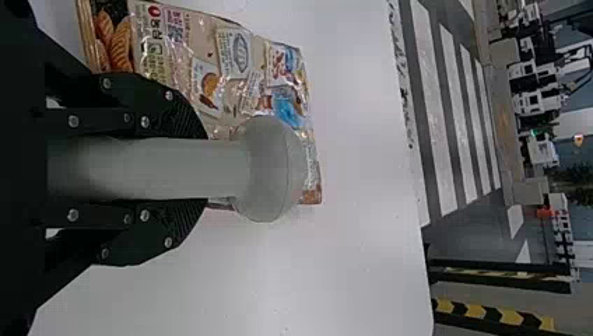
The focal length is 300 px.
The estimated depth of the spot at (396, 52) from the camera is 101.9 inches.
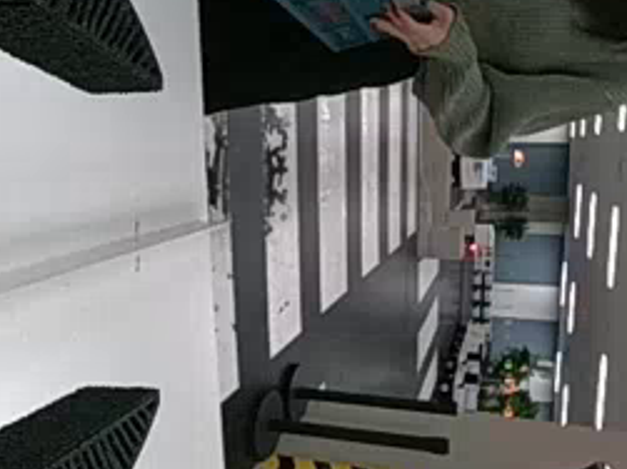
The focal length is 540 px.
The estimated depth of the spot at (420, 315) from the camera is 279.3 inches.
